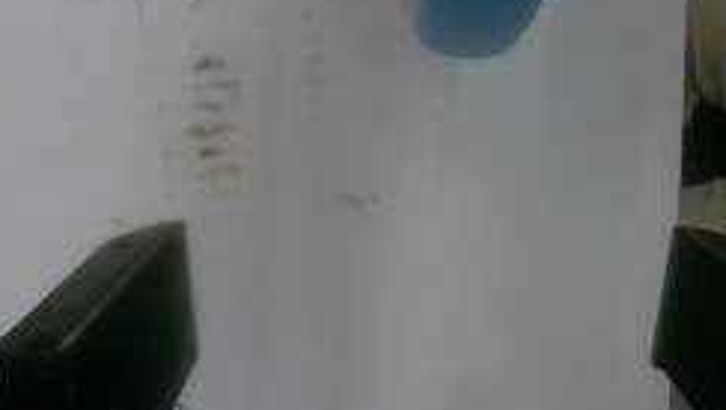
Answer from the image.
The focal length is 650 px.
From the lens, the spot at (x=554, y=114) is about 32.7cm away.
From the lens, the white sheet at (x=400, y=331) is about 33.2cm away.
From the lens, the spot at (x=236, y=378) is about 33.7cm away.
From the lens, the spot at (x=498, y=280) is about 32.9cm away.
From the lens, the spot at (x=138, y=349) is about 8.2cm away.
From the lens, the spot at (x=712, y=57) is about 46.9cm away.
